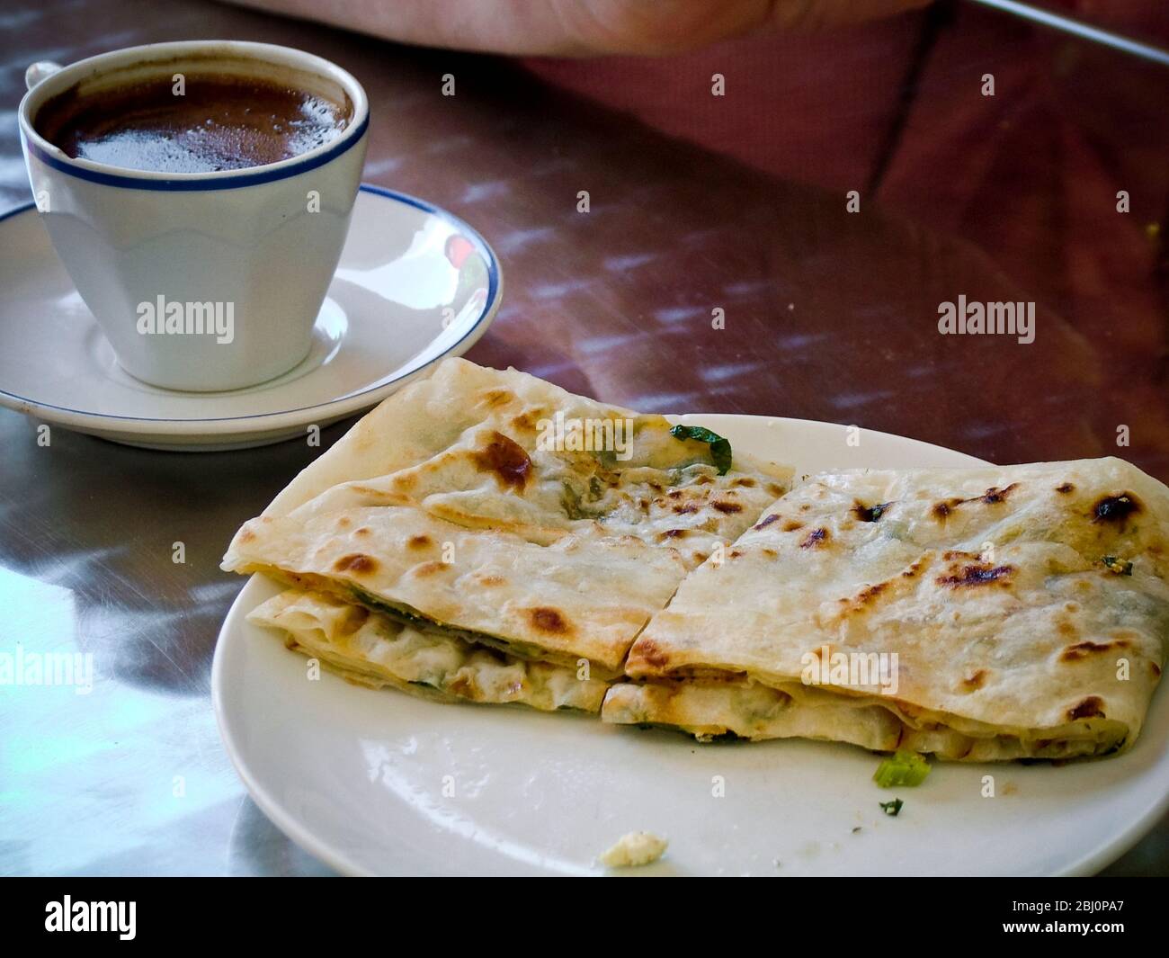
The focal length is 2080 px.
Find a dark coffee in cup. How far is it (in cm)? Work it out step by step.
Pixel: (193, 121)
Edge pixels: (34, 124), (352, 117)
Span in the image = sqrt((352 - 34)^2 + (124 - 117)^2) = 318 px
Real span: about 6.4 cm
Distance from the camera = focal length * real span / span in the image = 2080 * 6.4 / 318 = 41.9 cm
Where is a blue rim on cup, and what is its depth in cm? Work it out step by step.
Pixel: (186, 180)
Edge pixels: (18, 117), (369, 113)
Span in the image = sqrt((369 - 18)^2 + (117 - 113)^2) = 351 px
Real span: about 6.7 cm
Distance from the camera = focal length * real span / span in the image = 2080 * 6.7 / 351 = 39.7 cm
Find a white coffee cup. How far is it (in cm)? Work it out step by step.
Pixel: (201, 227)
Edge pixels: (113, 51), (275, 374)
Span in the image = sqrt((275 - 113)^2 + (374 - 51)^2) = 361 px
Real span: about 7.0 cm
Distance from the camera = focal length * real span / span in the image = 2080 * 7.0 / 361 = 40.3 cm
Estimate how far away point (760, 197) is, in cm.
51.8
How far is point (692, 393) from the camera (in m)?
0.438
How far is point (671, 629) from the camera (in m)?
0.338
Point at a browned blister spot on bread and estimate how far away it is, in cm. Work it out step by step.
Pixel: (975, 576)
Edge pixels: (934, 579), (1013, 569)
Span in the image = sqrt((1013 - 934)^2 + (579 - 569)^2) = 80 px
Real span: about 1.3 cm
Distance from the camera = focal length * real span / span in the image = 2080 * 1.3 / 80 = 33.8 cm
